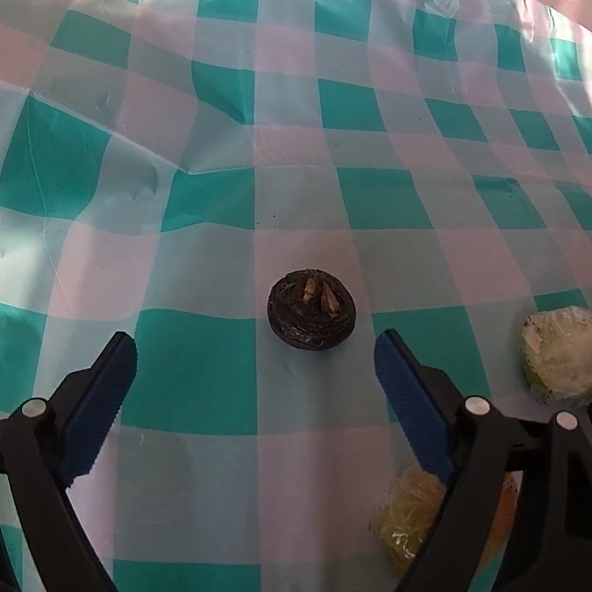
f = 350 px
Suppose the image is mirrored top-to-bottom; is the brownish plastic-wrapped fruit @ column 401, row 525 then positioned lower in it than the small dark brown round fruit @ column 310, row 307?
no
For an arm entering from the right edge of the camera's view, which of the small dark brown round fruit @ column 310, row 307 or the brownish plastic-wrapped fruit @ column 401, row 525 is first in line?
the brownish plastic-wrapped fruit
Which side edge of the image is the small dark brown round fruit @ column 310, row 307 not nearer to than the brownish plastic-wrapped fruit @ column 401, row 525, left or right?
right
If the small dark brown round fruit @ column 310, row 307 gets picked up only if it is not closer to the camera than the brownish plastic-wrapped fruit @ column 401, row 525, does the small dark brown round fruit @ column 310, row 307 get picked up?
yes
